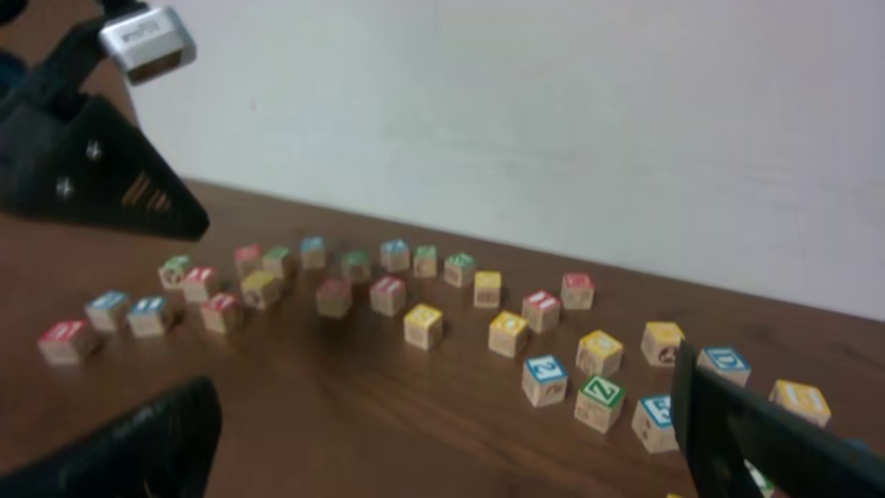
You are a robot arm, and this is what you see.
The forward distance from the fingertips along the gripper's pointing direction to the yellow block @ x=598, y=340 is twenty-eight centimetres.
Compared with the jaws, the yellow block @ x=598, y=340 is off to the right.
